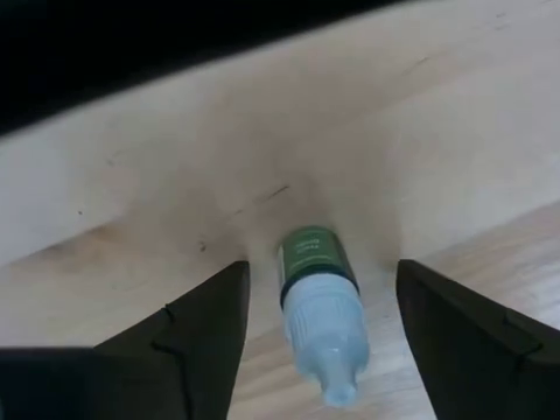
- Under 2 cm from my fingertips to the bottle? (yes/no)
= no
